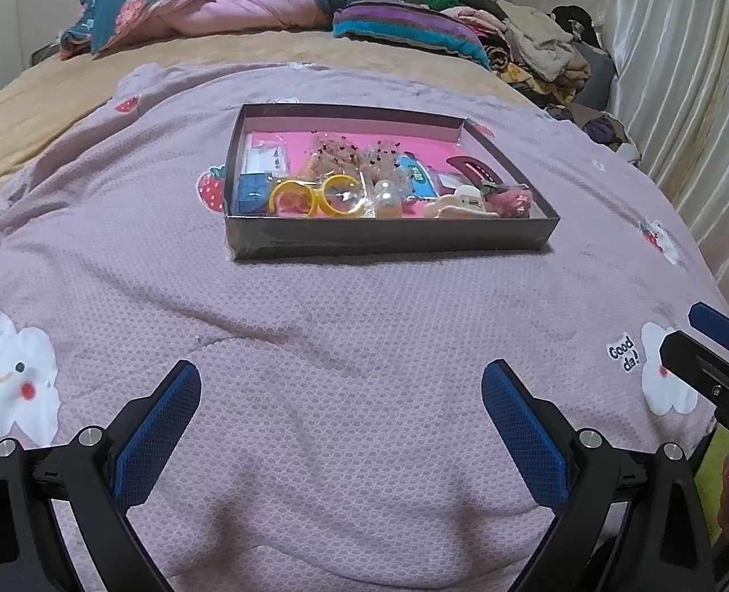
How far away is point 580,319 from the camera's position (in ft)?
0.872

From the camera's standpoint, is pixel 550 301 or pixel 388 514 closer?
pixel 388 514

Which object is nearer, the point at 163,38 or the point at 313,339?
the point at 313,339

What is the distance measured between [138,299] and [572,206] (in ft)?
1.614

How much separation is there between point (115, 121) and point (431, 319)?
1.481ft

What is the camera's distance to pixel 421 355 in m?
0.219

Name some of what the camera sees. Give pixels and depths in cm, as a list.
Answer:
- lilac quilt [284,340]: 20.6 cm

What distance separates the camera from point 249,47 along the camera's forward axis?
2.489 ft

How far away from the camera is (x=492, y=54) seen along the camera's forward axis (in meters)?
1.319

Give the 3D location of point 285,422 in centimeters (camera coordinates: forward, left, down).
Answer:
(17.4, 4.1, 6.8)

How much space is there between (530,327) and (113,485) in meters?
0.269

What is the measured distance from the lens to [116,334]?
7.07 inches

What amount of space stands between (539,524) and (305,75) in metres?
0.691

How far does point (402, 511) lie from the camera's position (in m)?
0.153

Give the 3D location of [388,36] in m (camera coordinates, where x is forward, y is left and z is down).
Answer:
(0.969, -0.103, -0.902)

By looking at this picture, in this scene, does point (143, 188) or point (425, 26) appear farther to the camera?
point (425, 26)

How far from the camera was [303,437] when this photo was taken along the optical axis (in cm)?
17.0

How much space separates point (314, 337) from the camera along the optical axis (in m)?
0.212
